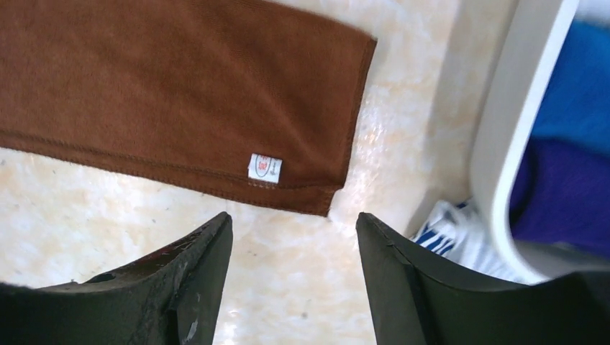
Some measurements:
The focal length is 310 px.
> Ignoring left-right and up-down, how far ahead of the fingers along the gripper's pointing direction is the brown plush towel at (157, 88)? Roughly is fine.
About 5 inches
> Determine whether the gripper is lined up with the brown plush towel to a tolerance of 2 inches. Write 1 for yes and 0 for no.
0
